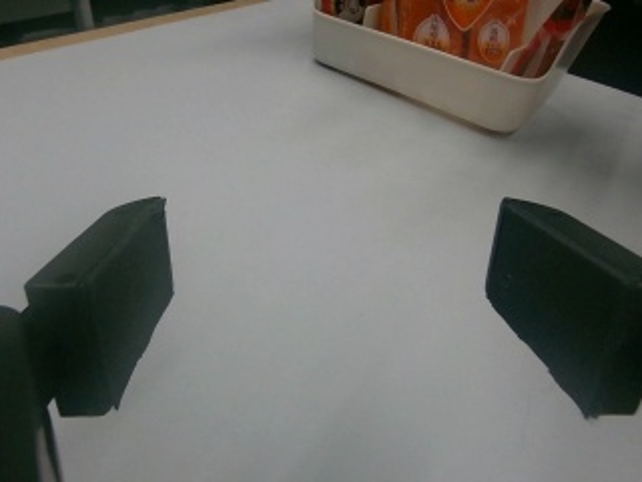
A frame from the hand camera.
Report the depth value at the spot at pixel (187, 344). Tell me briefly.
Answer: It's about 190 mm away.
I want the one farther from the camera, the white bin at (440, 77) or the spot at pixel (57, 189). Tell me briefly.
Answer: That would be the white bin at (440, 77).
How far away does the spot at pixel (167, 67) sit from the point where this was shot? Tell me briefly.
Answer: That's 391 mm.
Tell me the distance between the camera and the spot at pixel (293, 434). Tell me briefly.
Answer: The depth is 169 mm.
Estimate how far from the lens the spot at pixel (203, 175) is. Tell me briefly.
Answer: It's about 281 mm away.
The spot at pixel (394, 133) — depth? Tell me briefly.
Answer: Depth: 356 mm.
